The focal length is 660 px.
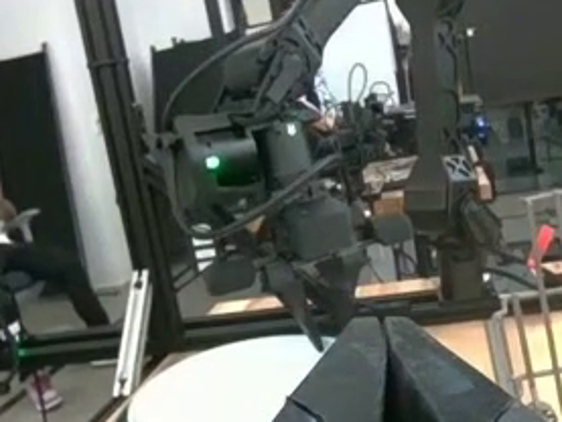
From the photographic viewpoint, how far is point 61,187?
3.779 meters

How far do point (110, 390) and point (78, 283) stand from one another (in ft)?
9.283

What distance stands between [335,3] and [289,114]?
127 millimetres

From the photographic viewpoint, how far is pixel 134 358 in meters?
0.748

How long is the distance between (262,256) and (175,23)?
140.00 inches

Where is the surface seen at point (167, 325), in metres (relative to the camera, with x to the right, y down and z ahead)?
(-0.136, 0.139, 0.815)

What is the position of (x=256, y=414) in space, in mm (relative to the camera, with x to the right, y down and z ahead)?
(-17, 149, 483)

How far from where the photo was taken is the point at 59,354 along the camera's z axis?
34.24 inches

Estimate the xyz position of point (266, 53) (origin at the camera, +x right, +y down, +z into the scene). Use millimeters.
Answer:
(-10, -131, 562)

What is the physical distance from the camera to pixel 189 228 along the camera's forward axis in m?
0.554

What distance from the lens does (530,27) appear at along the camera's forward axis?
12.686 ft

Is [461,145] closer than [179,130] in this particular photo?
No

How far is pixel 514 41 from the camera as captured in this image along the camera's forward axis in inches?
153.38

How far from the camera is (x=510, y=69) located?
390.9 centimetres

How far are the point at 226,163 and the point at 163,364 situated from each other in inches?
13.30

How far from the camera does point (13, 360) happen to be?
0.890 m

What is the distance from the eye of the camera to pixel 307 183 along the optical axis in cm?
56.1

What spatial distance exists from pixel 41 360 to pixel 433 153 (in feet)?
1.853

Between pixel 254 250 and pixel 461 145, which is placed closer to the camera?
pixel 254 250

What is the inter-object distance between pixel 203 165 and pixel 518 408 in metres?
0.474
